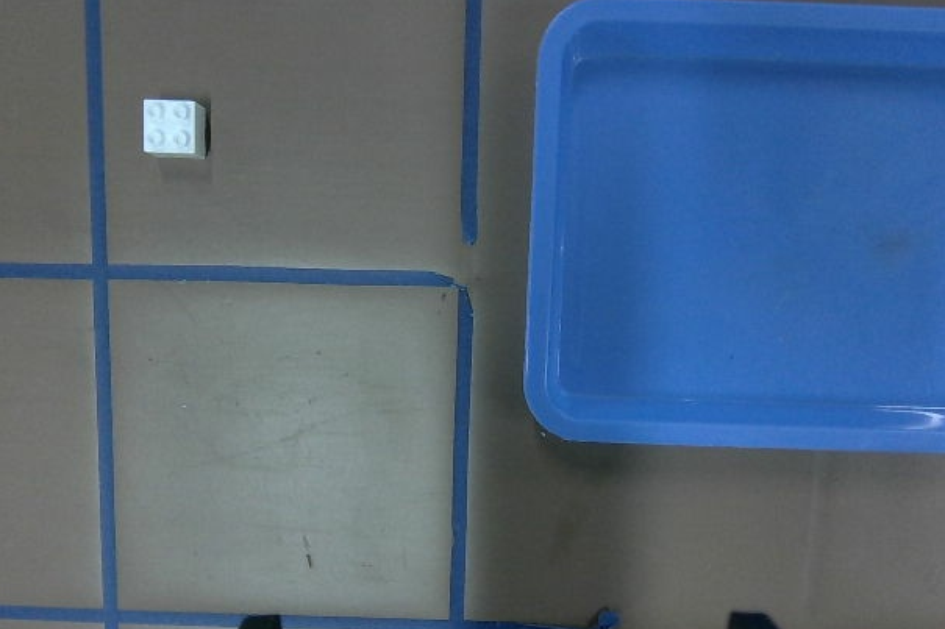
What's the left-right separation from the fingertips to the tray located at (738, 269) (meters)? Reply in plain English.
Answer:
Measured left/right from the fingertips, the tray located at (738, 269) sits 0.170 meters to the right.
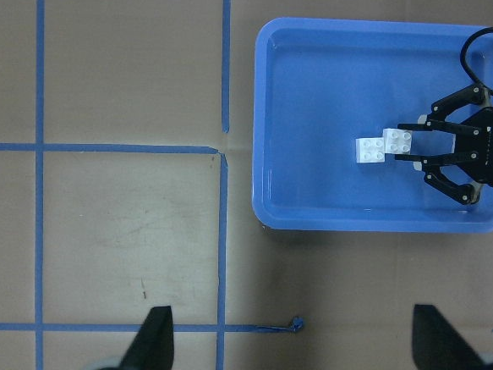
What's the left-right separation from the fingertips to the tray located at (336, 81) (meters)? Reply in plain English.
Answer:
Measured left/right from the fingertips, the tray located at (336, 81) sits 0.080 meters to the right.
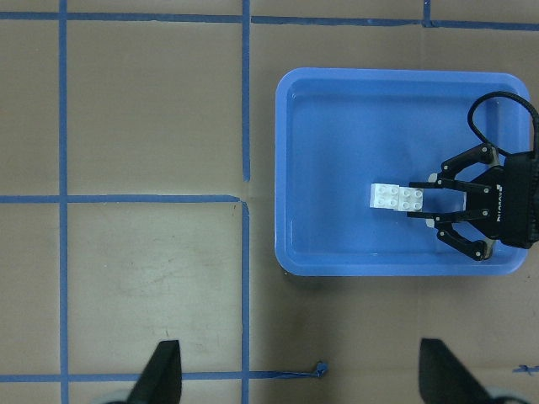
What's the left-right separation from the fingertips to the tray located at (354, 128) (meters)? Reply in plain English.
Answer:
Measured left/right from the fingertips, the tray located at (354, 128) sits 0.098 meters to the right.
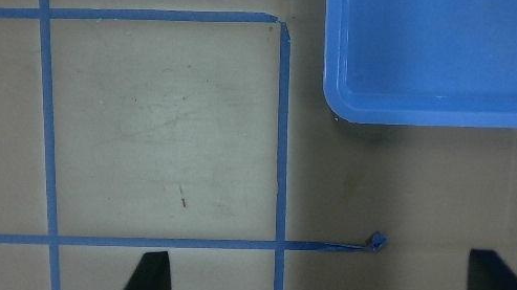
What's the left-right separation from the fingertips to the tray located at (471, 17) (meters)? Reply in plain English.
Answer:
Measured left/right from the fingertips, the tray located at (471, 17) sits 0.171 meters to the right.
